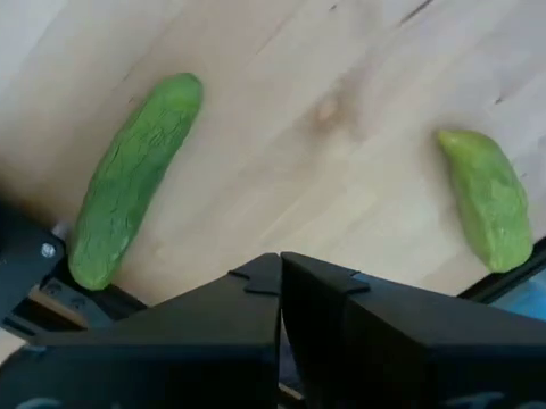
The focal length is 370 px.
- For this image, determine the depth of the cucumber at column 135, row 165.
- about 8.1 in
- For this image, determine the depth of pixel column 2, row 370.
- about 1.3 in
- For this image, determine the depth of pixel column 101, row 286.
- about 9.4 in
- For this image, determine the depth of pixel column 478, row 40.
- about 9.7 in
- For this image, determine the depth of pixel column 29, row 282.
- about 8.6 in
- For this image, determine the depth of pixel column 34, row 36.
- about 7.4 in
